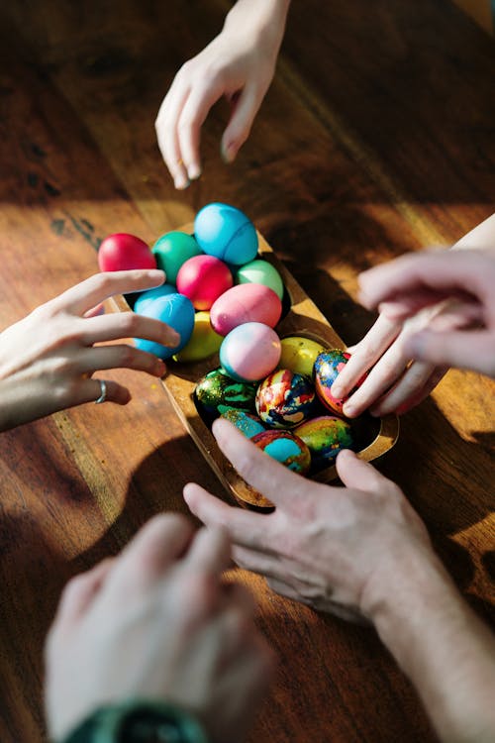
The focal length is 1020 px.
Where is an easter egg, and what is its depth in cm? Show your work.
Pixel: (246, 307)
Opposite edges: (210, 315), (279, 300)
Size in pixels = sqrt((279 - 210)^2 + (315 - 300)^2) = 71 px
Real size: about 5.7 cm
Depth = focal length * real size / size in pixels = 1020 * 5.7 / 71 = 81.9 cm
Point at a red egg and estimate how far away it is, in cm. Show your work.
Pixel: (125, 253)
Opposite edges: (98, 251), (153, 256)
Size in pixels = sqrt((153 - 98)^2 + (256 - 251)^2) = 55 px
Real size: about 4.6 cm
Depth = focal length * real size / size in pixels = 1020 * 4.6 / 55 = 85.3 cm
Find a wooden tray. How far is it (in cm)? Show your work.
Pixel: (287, 326)
Opposite edges: (117, 296), (376, 457)
Size in pixels = sqrt((376 - 117)^2 + (457 - 296)^2) = 305 px
Real size: about 23.8 cm
Depth = focal length * real size / size in pixels = 1020 * 23.8 / 305 = 79.6 cm
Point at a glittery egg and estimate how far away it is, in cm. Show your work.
Pixel: (330, 375)
Opposite edges: (331, 349), (332, 411)
Size in pixels = sqrt((332 - 331)^2 + (411 - 349)^2) = 62 px
Real size: about 4.8 cm
Depth = focal length * real size / size in pixels = 1020 * 4.8 / 62 = 79.0 cm
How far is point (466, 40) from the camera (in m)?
1.04
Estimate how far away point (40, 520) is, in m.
0.77
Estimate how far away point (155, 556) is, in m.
0.56
